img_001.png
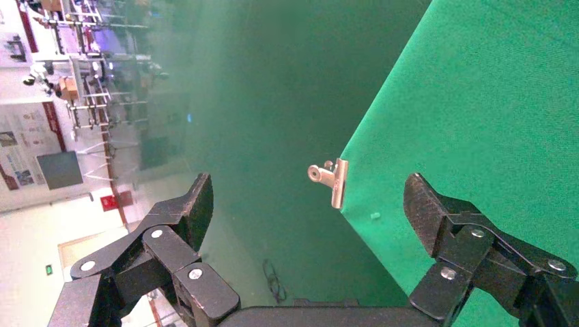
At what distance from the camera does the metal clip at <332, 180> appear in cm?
The depth is 44.3 cm.

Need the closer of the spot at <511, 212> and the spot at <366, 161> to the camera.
I'd say the spot at <511, 212>.

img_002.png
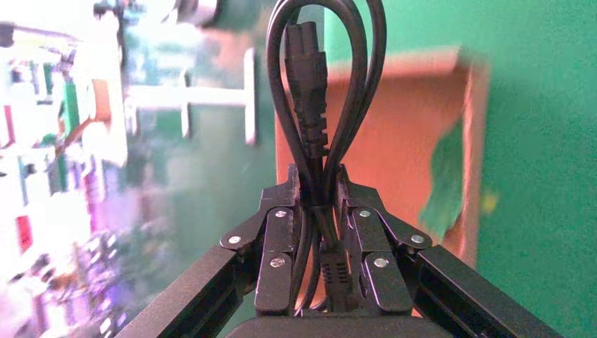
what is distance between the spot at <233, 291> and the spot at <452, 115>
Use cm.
Somewhere around 20.3 cm.

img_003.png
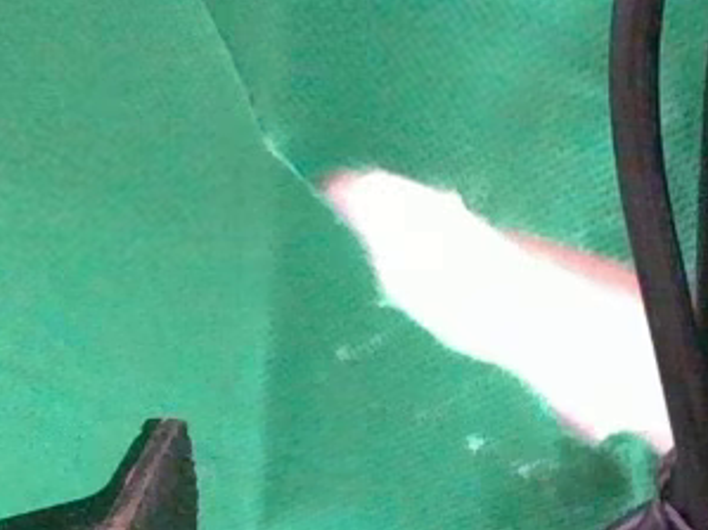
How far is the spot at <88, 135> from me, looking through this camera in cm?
Depth: 21.3 cm.

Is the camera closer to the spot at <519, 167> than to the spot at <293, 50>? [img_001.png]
yep

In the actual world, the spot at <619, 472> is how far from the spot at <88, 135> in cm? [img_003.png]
Estimated: 12.2 cm.

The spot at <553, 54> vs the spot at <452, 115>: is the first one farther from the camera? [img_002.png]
nope

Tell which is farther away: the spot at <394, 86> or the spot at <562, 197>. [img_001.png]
It's the spot at <394, 86>.

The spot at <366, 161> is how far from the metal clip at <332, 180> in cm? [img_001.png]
It's about 7.3 cm.

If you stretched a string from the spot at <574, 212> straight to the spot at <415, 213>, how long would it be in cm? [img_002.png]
approx 10.3 cm

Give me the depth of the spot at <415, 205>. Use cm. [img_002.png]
I'd estimate 26.1 cm.

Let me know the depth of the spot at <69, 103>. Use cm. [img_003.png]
About 21.3 cm.

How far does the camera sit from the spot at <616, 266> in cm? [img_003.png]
Roughly 17.1 cm from the viewpoint.

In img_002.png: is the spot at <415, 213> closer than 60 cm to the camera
yep

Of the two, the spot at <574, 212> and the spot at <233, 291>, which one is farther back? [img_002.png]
The spot at <574, 212> is further.

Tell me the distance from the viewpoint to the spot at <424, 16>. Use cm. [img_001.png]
Roughly 28.6 cm.

